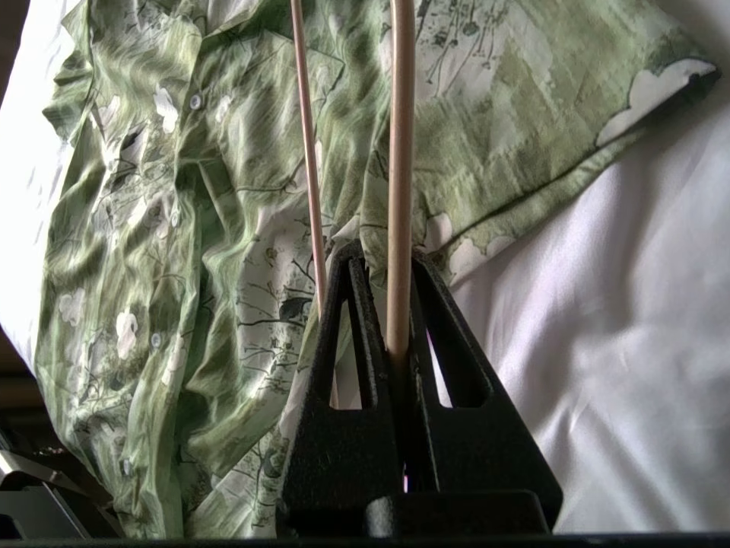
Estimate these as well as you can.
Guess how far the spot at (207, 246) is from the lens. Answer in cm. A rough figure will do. 36 centimetres.
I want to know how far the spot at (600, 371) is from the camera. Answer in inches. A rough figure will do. 8 inches.
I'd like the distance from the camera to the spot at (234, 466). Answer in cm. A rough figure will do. 32 centimetres.
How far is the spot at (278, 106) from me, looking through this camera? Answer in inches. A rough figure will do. 14 inches.
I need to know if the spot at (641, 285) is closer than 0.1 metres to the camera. No.
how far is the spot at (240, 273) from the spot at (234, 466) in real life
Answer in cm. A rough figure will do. 13 centimetres.
